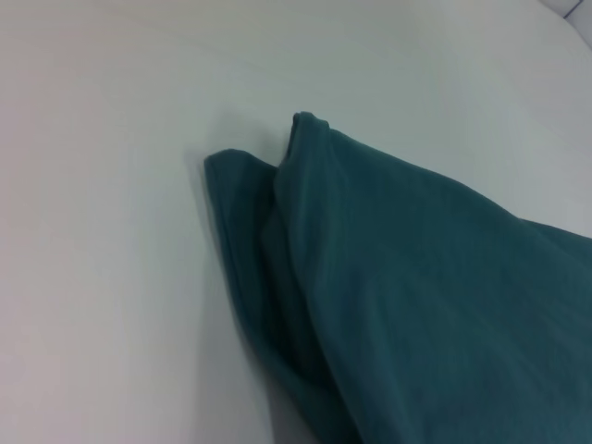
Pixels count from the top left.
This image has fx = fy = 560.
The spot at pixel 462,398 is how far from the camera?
It's roughly 263 millimeters from the lens.
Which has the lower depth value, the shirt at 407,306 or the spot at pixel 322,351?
It's the spot at pixel 322,351.
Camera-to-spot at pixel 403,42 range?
Depth: 540 millimeters.
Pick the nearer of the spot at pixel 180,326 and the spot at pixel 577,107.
The spot at pixel 180,326, by the look of it.
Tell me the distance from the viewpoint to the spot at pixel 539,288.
Depth: 368 millimeters.
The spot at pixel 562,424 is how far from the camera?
Roughly 296 millimeters.
